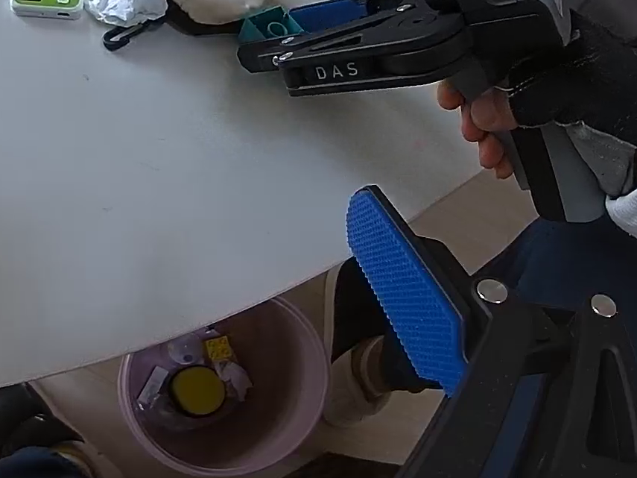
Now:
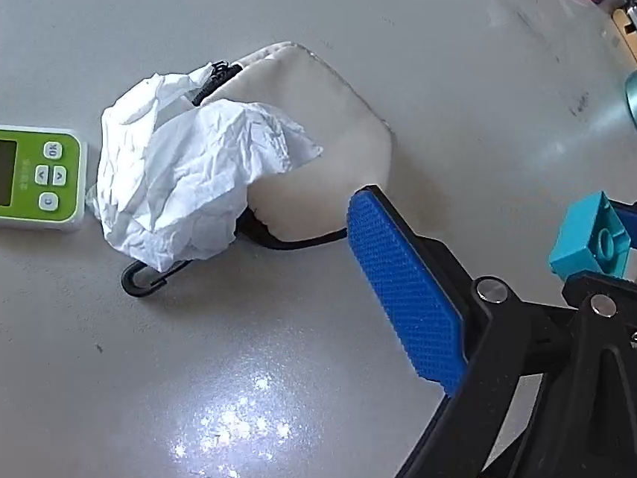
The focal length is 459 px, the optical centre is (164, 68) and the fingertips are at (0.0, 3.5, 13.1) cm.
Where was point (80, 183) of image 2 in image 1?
out of view
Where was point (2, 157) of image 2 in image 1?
out of view
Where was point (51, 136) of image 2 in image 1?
out of view
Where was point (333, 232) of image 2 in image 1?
[227, 23]
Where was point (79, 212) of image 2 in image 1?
[80, 6]
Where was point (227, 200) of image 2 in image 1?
out of view
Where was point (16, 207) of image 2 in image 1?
[44, 1]
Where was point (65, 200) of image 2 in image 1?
out of view
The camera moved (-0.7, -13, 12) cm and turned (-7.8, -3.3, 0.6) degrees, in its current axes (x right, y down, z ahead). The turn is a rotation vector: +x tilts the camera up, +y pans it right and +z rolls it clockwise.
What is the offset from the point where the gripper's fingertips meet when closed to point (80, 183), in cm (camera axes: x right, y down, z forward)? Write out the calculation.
In image 1: out of view, so can't triangulate
Depth by eye ≈ 16.4 cm
Right of the camera = (x - centre x) * depth / focal length = (80 - 164) * 16.4 / 459 = -3.0 cm
Down from the camera = (y - centre y) * depth / focal length = (183 - 68) * 16.4 / 459 = 4.1 cm
Offset = (right, down, depth) - fingertips = (-3.0, 4.1, 16.4) - (0.0, 3.5, 13.1) = (-3.0, 0.6, 3.3) cm
If I closed now, would that point be between the fingertips? no
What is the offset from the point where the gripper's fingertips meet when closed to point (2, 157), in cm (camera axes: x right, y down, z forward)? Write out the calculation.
In image 1: out of view, so can't triangulate
Depth by eye ≈ 16.4 cm
Right of the camera ≈ -6.1 cm
Down from the camera ≈ 3.4 cm
Offset = (right, down, depth) - fingertips = (-6.1, 3.4, 16.4) - (0.0, 3.5, 13.1) = (-6.1, -0.1, 3.3) cm
If I closed now, would that point be between the fingertips? no
